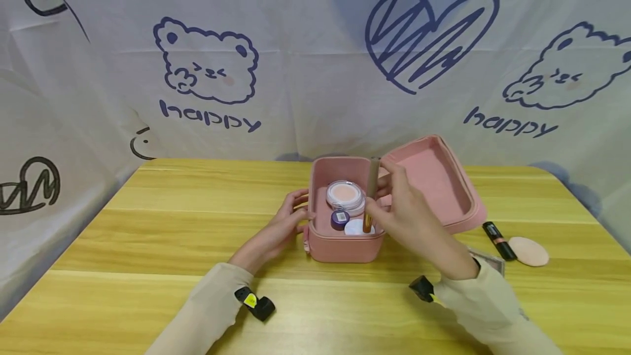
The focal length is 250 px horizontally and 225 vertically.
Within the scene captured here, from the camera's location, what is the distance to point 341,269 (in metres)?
0.419

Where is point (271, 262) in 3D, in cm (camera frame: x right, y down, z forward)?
(-8.1, 16.3, 43.2)

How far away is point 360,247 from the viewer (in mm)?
382

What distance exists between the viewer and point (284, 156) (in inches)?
24.58

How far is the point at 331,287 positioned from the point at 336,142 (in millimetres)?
335

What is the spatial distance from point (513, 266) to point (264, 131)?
1.797ft

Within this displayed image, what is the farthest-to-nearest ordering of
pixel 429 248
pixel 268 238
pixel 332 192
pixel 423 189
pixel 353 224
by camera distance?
pixel 332 192 → pixel 353 224 → pixel 423 189 → pixel 268 238 → pixel 429 248

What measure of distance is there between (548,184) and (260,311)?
2.142 feet

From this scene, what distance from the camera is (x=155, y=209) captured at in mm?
516

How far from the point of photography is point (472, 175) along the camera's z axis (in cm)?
60.3

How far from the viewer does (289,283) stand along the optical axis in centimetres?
40.2

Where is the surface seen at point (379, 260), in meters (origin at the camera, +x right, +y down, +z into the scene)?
(0.106, 0.156, 0.421)

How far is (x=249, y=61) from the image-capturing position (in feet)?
1.388

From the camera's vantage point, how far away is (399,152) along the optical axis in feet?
1.535

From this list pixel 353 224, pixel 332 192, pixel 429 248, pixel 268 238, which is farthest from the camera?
pixel 332 192

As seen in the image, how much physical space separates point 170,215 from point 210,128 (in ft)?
0.732

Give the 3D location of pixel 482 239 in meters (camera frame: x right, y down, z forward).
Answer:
(0.311, 0.130, 0.468)

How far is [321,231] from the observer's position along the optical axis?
468 millimetres

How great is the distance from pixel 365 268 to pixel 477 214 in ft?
0.651

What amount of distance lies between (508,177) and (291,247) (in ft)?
1.752

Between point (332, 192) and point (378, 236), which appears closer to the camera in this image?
point (378, 236)

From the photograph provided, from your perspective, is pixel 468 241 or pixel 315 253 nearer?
pixel 315 253

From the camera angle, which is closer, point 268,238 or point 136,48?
point 268,238
